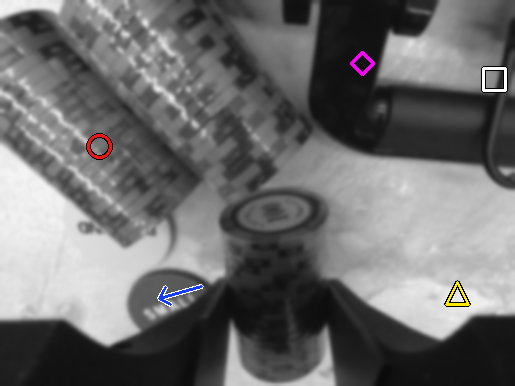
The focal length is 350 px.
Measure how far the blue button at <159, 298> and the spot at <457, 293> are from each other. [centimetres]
14.4 cm
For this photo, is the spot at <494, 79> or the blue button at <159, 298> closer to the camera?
The spot at <494, 79>
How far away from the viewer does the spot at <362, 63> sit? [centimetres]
9.0 cm
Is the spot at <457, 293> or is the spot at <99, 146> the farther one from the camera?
The spot at <457, 293>
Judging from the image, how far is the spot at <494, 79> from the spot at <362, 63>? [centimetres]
6.3 cm
